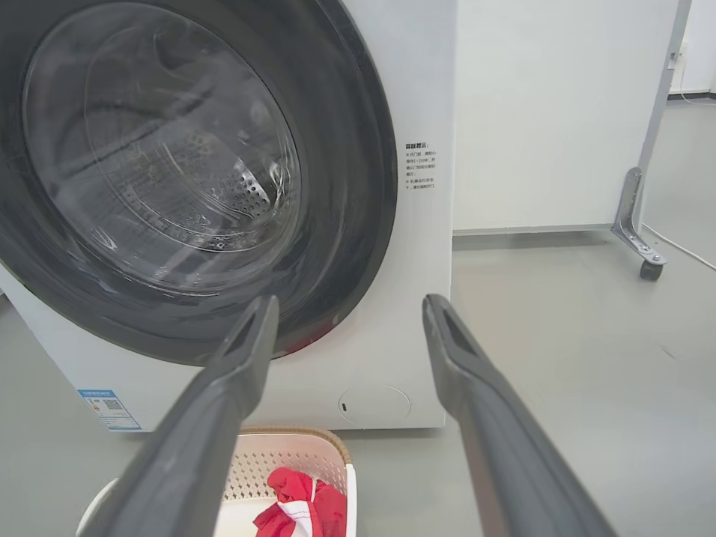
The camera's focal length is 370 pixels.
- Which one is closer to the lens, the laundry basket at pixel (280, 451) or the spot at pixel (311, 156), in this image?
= spot at pixel (311, 156)
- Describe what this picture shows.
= Two gray gripper fingers reach toward a white front-loading washing machine with a dark round door, with a light-colored basket holding a red and white cloth on the gray floor below and a white board on a wheeled stand to the right.
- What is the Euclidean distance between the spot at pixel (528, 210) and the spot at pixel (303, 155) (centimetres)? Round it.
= 87
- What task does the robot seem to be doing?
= Doing laundry
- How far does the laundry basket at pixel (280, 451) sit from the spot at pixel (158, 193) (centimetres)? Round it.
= 37
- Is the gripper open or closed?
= The gripper is open, with its two fingers spread apart.
